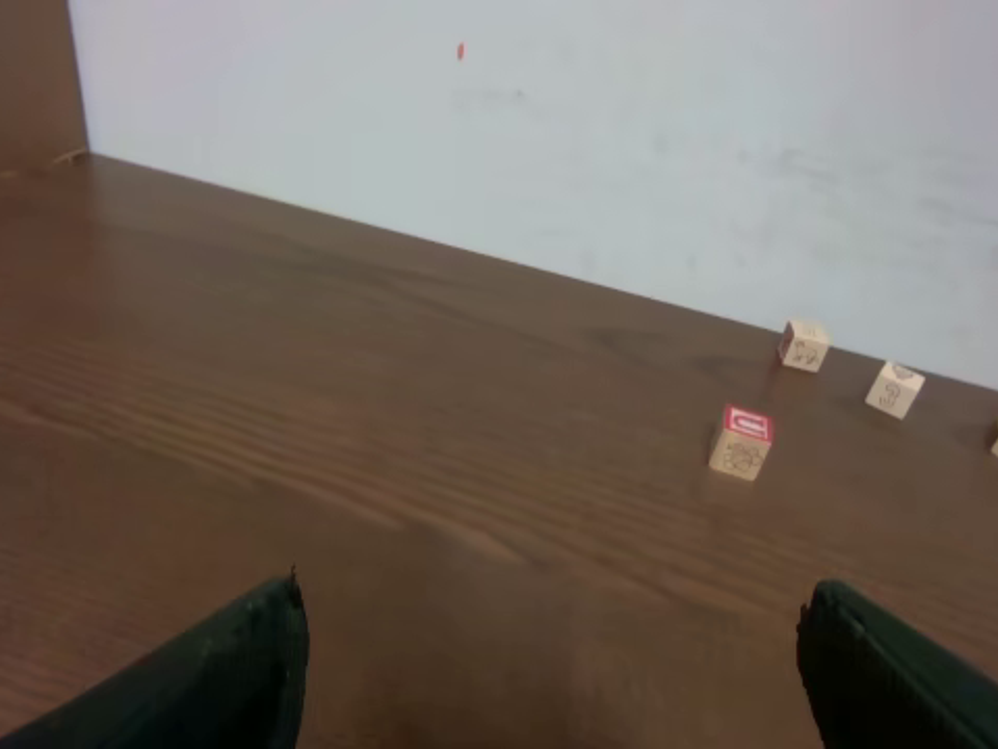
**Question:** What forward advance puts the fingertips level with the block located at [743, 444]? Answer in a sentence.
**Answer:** The approach depth from the fingertips to the block located at [743, 444] is about 0.275 m.

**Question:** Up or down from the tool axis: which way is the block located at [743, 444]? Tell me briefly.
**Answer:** Shift down.

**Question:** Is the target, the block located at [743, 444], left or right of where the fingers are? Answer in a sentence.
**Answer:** To center on the block located at [743, 444], the arm must translate right.

